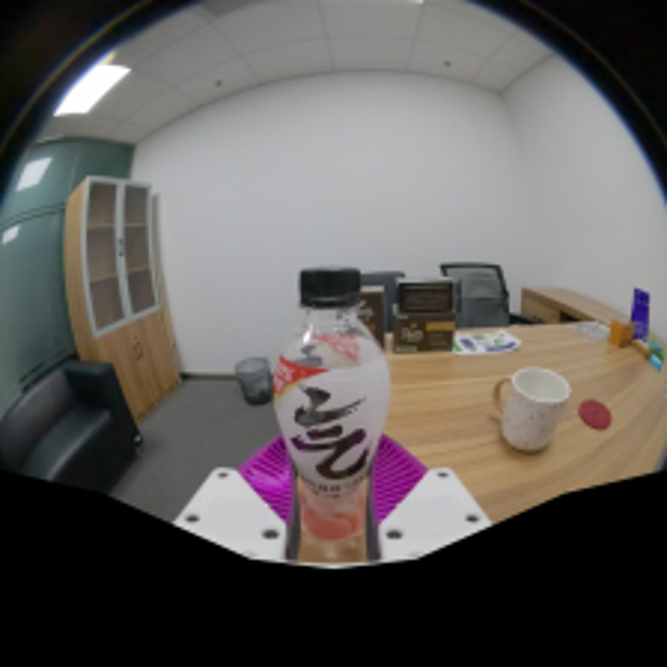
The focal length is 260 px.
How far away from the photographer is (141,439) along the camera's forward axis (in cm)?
113.9

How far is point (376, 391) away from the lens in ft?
0.328

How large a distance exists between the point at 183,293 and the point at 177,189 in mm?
942

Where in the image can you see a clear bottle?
[329,418]

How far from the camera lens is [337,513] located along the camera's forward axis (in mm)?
128

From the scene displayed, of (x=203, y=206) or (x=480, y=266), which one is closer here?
(x=480, y=266)

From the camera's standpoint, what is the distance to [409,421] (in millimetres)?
342

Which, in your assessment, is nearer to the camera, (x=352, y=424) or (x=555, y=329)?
(x=352, y=424)

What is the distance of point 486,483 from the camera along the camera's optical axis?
0.673 feet

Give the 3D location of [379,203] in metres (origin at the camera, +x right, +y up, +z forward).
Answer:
(0.317, 0.892, 1.633)

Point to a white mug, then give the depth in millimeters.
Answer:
(534, 406), 214 millimeters

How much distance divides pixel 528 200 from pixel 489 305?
1.219 m

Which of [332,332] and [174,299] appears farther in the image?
[174,299]

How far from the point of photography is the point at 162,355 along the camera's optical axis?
73.13 inches

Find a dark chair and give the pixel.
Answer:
[483,296]

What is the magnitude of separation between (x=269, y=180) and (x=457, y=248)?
4.774 ft

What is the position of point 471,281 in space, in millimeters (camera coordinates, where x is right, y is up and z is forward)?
(758, 282, 1270)

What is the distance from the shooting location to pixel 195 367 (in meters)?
2.132

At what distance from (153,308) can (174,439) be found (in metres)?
1.098

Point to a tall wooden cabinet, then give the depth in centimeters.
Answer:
(120, 284), 138.1 centimeters

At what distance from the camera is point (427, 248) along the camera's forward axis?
1.689 meters
